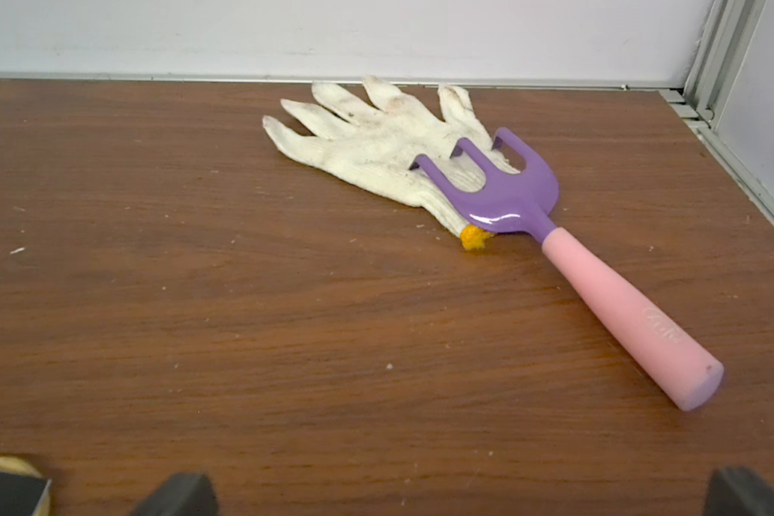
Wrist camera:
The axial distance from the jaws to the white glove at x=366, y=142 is 29 centimeters.
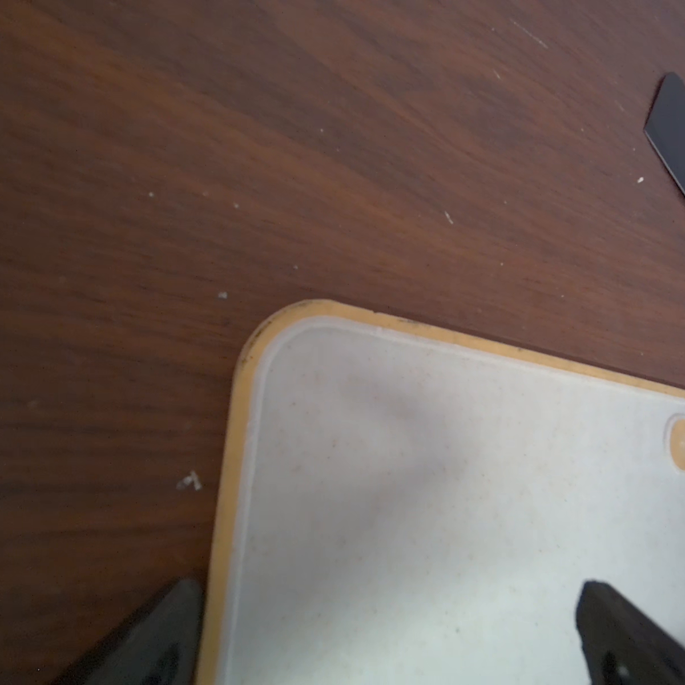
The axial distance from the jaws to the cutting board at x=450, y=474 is 4 centimeters.
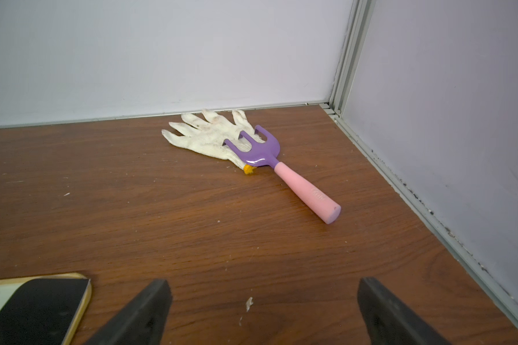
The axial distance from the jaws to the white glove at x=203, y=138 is 29 centimeters.
